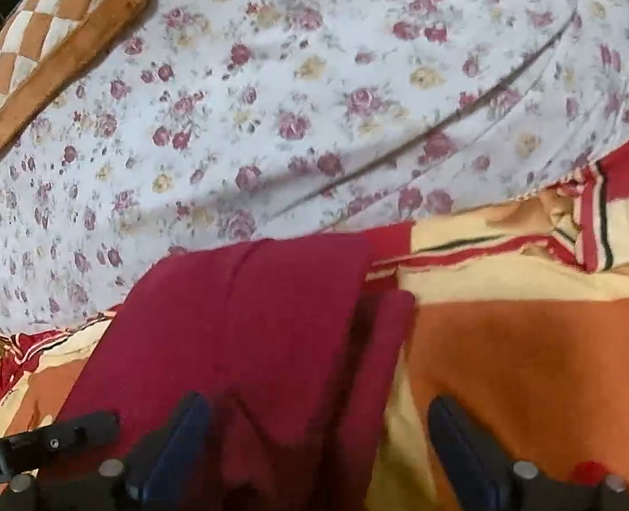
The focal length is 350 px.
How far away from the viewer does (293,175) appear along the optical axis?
0.278 meters

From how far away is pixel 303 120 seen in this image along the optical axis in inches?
11.09

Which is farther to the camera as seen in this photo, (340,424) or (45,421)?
(45,421)

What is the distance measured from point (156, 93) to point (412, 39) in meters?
0.268

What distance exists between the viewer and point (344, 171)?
0.272m

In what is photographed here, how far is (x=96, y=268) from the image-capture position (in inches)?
14.34

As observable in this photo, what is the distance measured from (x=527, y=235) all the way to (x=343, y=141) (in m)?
0.157

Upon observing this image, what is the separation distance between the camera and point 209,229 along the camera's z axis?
319 mm

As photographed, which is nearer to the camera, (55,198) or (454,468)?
(454,468)

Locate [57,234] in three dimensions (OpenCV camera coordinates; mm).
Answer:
(-346, -42, 374)

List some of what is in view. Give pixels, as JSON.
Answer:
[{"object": "garment", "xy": [275, 349]}, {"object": "orange checkered cushion", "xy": [60, 34]}]

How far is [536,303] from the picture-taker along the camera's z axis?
0.573 feet

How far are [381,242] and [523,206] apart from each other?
0.122 meters

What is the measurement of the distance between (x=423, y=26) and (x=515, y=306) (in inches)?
9.86

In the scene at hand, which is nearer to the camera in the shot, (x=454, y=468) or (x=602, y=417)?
(x=454, y=468)

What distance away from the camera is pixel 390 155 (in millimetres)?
270

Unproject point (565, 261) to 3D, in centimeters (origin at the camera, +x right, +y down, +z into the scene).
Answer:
(16.7, -0.2, 18.7)

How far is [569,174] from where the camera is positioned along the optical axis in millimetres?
242
